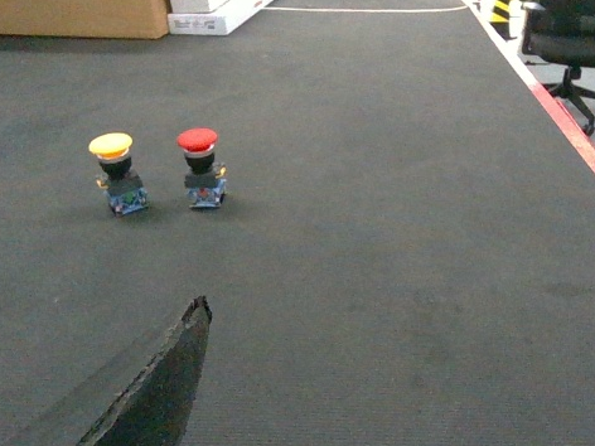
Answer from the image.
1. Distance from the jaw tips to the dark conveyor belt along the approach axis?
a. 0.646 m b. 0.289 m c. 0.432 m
b.
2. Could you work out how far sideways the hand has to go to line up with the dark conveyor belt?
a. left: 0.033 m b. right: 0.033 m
b.
